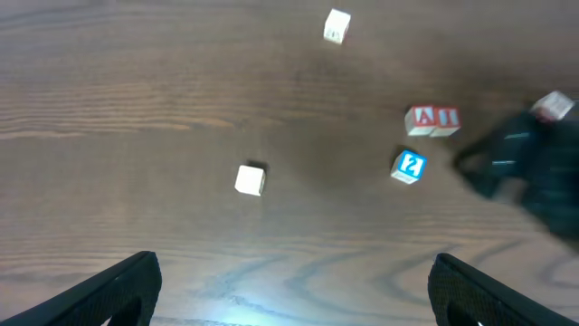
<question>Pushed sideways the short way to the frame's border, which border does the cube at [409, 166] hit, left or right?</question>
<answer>right</answer>
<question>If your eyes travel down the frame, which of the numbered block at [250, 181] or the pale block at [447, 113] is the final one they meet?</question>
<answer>the numbered block</answer>
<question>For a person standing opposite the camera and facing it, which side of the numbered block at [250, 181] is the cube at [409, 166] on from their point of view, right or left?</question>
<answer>left</answer>
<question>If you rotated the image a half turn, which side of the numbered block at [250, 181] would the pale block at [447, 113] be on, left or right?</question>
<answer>left</answer>
